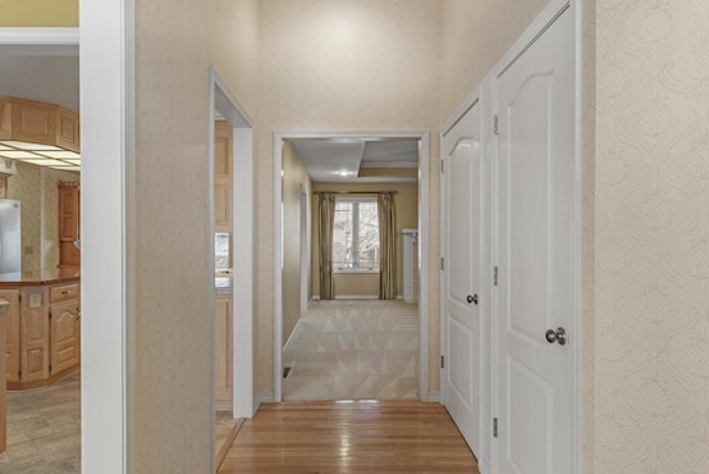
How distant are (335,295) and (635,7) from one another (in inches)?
364

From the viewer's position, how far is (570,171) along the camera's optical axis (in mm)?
1616

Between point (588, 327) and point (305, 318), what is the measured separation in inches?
262

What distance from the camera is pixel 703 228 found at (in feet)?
4.35

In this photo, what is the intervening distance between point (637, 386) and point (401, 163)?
7.64 meters

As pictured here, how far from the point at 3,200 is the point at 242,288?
3693 millimetres

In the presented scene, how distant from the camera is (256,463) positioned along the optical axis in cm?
273

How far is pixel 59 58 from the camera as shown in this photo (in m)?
3.51

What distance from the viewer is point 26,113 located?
4574mm

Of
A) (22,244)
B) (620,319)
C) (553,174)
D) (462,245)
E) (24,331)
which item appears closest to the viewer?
(620,319)

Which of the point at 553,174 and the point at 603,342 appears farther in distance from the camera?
the point at 553,174

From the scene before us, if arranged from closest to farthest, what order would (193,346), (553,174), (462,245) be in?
1. (553,174)
2. (193,346)
3. (462,245)

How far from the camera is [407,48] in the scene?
12.4ft

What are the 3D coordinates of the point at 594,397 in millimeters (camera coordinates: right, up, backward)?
(712, -476, -1441)

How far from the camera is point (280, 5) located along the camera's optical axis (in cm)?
375

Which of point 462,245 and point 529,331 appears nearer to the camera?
point 529,331

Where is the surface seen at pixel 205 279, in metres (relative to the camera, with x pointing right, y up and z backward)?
(-0.70, -0.20, -2.33)

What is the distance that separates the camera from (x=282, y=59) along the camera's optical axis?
3761mm

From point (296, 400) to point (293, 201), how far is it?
345 centimetres

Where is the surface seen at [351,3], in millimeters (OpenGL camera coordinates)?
(-22, 1748, -3766)

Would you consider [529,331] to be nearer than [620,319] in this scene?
No

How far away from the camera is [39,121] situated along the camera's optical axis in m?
4.65

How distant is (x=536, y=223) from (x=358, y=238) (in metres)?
8.61
